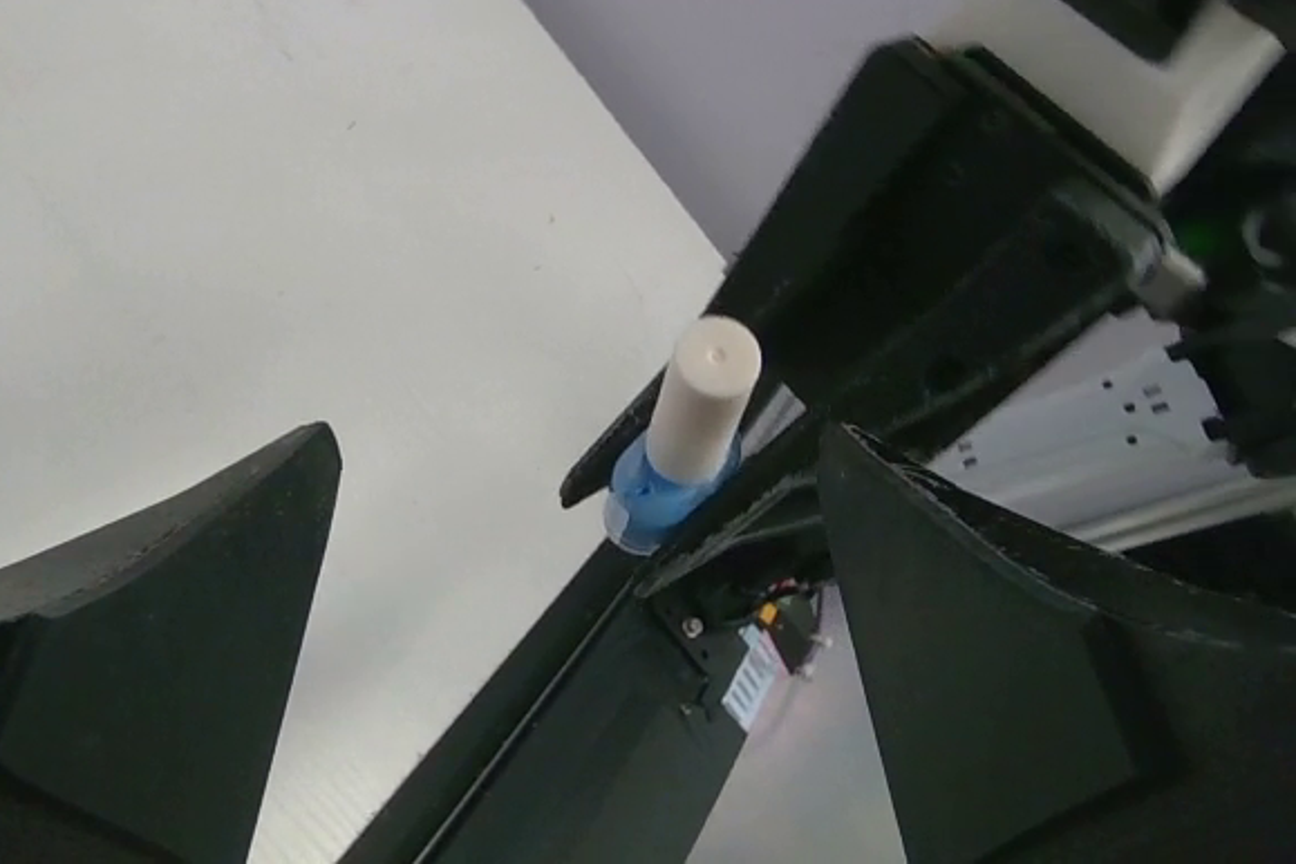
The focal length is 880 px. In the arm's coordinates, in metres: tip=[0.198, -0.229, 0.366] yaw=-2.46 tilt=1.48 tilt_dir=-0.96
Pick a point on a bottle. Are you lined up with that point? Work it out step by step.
Bottle: at (692, 428)
Where the gripper would land if lowered vertically: (112, 726)
Offset right in the picture ~ 0.020 m
Offset up in the picture ~ 0.006 m
Picture right, in the arm's axes = (cos(yaw), sin(yaw)) = (cos(-2.46), sin(-2.46)) = (-0.777, -0.630)
Picture up, in the arm's axes = (-sin(yaw), cos(yaw)) = (0.630, -0.777)
Move = offset right * picture right + offset up * picture up = 0.020 * (-0.777, -0.630) + 0.006 * (0.630, -0.777) = (-0.012, -0.017) m
Goal = tip + move = (0.198, -0.229) + (-0.012, -0.017) = (0.186, -0.246) m
Distance to move = sqrt((-0.012)**2 + (-0.017)**2) = 0.021 m
Lined up (within 0.02 m)? 0.021 >= 0.02, so no
